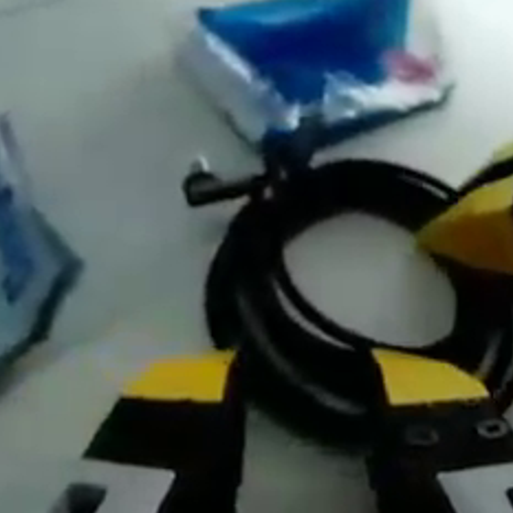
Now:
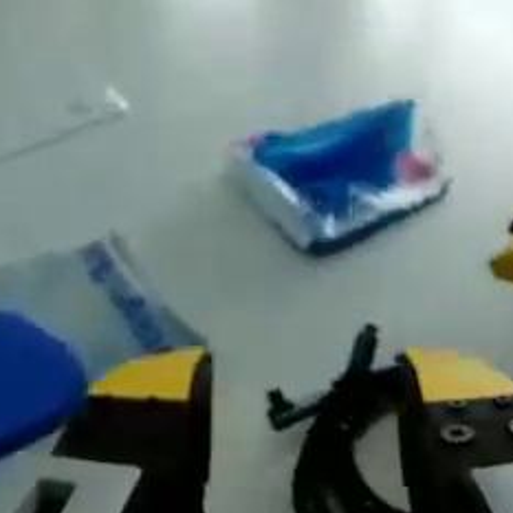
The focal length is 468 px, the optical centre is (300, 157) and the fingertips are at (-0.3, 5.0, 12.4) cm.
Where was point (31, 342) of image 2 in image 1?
out of view
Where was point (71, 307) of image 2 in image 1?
out of view
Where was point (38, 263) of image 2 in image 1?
out of view
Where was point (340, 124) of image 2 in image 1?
out of view
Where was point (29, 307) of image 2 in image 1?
out of view
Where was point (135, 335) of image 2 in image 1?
out of view
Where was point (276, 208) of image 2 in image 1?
[223, 87]
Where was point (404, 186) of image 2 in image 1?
[395, 83]
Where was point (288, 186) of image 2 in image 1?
[242, 61]
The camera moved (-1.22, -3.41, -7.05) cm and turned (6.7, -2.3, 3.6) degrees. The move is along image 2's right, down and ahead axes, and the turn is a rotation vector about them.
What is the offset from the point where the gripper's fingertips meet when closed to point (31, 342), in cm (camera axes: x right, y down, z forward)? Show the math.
Match in image 1: out of view, so can't triangulate
Depth by eye: about 18.2 cm
Right of the camera: about -12.7 cm
Down from the camera: about 8.7 cm
Offset = (right, down, depth) - fingertips = (-12.7, 8.7, 18.2) - (-0.3, 5.0, 12.4) = (-12.4, 3.7, 5.8) cm
Between the fingers? no
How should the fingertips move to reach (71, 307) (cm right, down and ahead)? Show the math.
Match in image 1: out of view, so can't triangulate
Depth by eye: about 20.7 cm
Right of the camera: about -11.6 cm
Down from the camera: about 7.5 cm
Offset = (right, down, depth) - fingertips = (-11.6, 7.5, 20.7) - (-0.3, 5.0, 12.4) = (-11.3, 2.5, 8.3) cm
Between the fingers? no
